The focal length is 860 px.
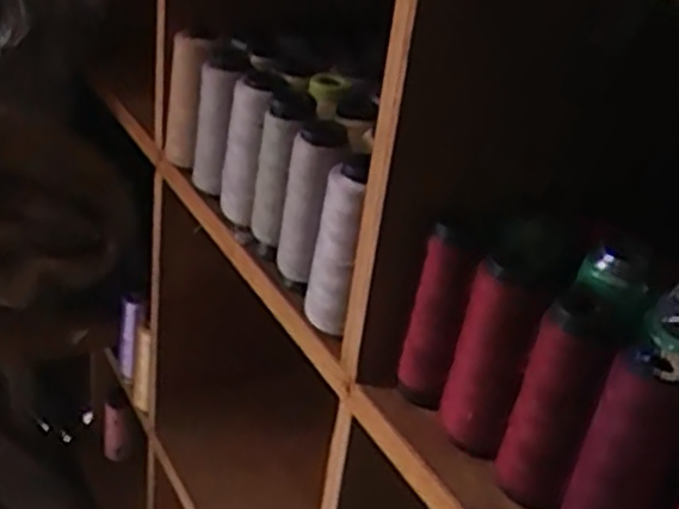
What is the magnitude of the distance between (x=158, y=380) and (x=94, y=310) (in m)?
0.10

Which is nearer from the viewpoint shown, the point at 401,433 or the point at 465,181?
the point at 401,433

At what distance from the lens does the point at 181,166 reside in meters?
0.70

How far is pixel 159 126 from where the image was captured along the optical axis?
722 millimetres

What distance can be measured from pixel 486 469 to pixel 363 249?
0.440 ft

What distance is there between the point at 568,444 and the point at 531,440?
0.78 inches

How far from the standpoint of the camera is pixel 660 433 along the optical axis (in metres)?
0.36

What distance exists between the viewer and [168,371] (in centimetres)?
88.4

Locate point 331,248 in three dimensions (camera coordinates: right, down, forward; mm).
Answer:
(-5, -4, 511)

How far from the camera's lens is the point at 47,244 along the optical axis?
0.81 meters

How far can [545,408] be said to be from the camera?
1.335 feet

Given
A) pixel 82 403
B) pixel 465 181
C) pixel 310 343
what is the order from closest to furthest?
pixel 310 343 < pixel 465 181 < pixel 82 403

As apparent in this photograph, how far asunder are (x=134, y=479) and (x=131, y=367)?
1.216 feet

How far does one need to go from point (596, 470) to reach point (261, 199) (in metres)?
0.30

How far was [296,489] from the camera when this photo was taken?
83.5 cm

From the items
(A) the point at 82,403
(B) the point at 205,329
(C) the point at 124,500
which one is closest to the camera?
(B) the point at 205,329

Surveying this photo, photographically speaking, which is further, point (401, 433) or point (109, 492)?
point (109, 492)

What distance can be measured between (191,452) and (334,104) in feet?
1.47

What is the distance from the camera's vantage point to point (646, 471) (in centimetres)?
37.0

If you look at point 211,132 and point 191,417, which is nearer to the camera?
point 211,132

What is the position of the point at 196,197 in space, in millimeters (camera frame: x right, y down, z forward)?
(-113, -45, 678)

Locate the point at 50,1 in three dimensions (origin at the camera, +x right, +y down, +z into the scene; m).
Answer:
(-0.273, -0.239, 0.812)

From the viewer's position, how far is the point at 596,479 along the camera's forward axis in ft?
1.25
